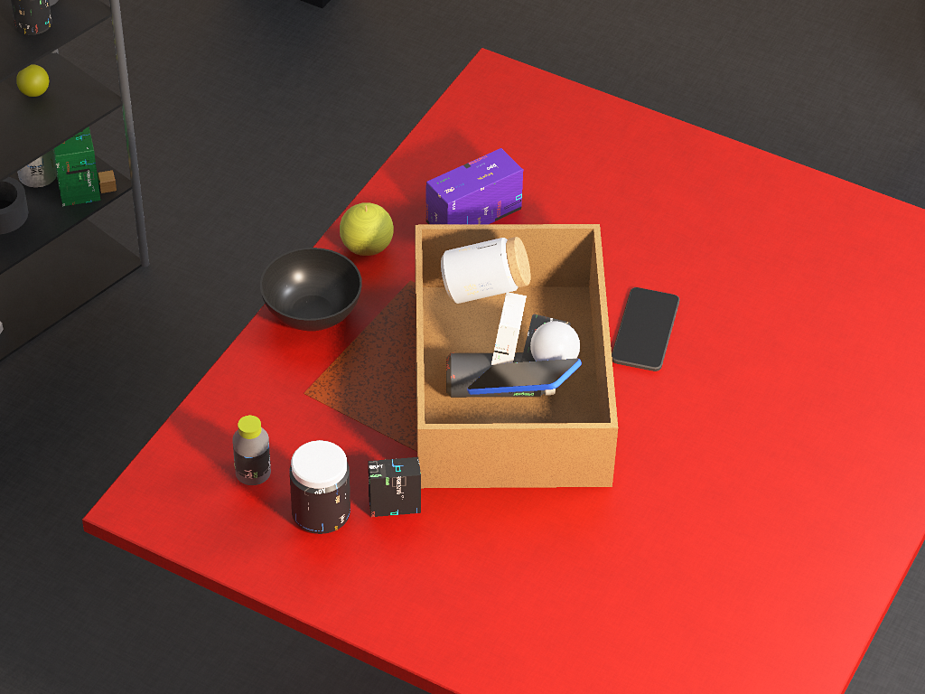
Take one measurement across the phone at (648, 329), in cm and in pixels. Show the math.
Real span ≈ 7.2 cm
Endpoints: (621, 322), (670, 335)
Span in the image = √((670 - 621)² + (335 - 322)²) = 51 px
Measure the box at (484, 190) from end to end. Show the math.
Real span ≈ 15.5 cm
Endpoints: (426, 217), (522, 173)
Span in the image = √((522 - 426)² + (217 - 173)²) = 106 px
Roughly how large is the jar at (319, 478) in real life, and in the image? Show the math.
Real span ≈ 12.3 cm
Endpoints: (318, 441), (321, 533)
Span in the image = √((321 - 318)² + (533 - 441)²) = 92 px
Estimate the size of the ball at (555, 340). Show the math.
Real span ≈ 6.4 cm
Endpoints: (531, 342), (579, 339)
Span in the image = √((579 - 531)² + (342 - 339)²) = 48 px
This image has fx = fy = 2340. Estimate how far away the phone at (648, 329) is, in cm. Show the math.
Depth = focal length · real span / span in the image = 2340 · 7.2 / 51 = 330.4 cm
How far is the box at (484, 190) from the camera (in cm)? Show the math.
Depth = focal length · real span / span in the image = 2340 · 15.5 / 106 = 342.2 cm
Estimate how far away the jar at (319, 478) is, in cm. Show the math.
Depth = focal length · real span / span in the image = 2340 · 12.3 / 92 = 312.8 cm
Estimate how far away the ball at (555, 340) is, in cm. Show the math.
Depth = focal length · real span / span in the image = 2340 · 6.4 / 48 = 312.0 cm
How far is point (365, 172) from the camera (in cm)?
462.7
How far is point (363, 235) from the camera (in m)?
3.363
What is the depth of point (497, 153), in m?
3.450
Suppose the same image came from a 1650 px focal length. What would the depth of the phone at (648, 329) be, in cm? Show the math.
Depth = focal length · real span / span in the image = 1650 · 7.2 / 51 = 232.9 cm
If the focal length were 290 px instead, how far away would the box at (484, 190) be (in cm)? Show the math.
Depth = focal length · real span / span in the image = 290 · 15.5 / 106 = 42.4 cm
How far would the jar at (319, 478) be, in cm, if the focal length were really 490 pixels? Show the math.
Depth = focal length · real span / span in the image = 490 · 12.3 / 92 = 65.5 cm
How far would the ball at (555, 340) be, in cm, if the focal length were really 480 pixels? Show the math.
Depth = focal length · real span / span in the image = 480 · 6.4 / 48 = 64.0 cm
